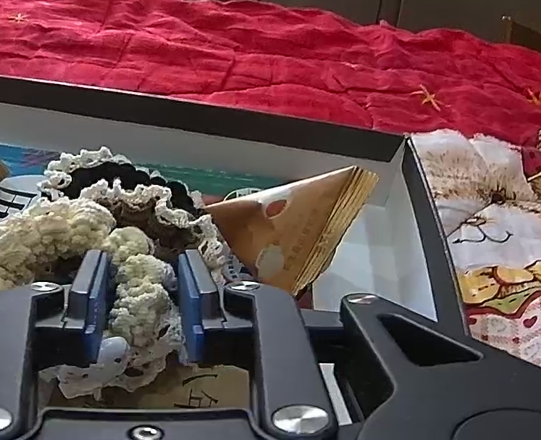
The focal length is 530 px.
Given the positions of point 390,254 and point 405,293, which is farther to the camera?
point 390,254

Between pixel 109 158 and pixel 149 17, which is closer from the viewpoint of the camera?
pixel 109 158

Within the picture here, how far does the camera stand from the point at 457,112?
36.9cm

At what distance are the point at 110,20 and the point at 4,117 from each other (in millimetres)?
215

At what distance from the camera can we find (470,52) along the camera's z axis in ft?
1.588

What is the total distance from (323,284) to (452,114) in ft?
0.702

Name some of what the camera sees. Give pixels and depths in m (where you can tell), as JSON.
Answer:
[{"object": "cream crocheted scrunchie", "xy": [140, 291], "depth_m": 0.151}, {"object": "shallow black-rimmed box", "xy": [132, 105], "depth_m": 0.251}, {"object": "dark scrunchie", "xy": [125, 190]}, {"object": "red quilt", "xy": [148, 38], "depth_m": 0.391}]

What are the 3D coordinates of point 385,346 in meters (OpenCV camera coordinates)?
(0.018, 0.019, 0.079)

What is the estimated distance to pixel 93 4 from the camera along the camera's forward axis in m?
0.441

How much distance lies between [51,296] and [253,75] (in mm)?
315

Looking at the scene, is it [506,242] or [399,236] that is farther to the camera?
[506,242]

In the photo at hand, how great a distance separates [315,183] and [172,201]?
0.051 meters

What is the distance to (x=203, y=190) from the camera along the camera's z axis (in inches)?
9.75

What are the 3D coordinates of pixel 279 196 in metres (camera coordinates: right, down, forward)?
(0.003, -0.008, 0.190)

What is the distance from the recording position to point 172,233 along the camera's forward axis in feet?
0.599

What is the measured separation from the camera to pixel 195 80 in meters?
0.357

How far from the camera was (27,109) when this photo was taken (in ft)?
0.819

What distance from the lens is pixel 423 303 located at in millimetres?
195
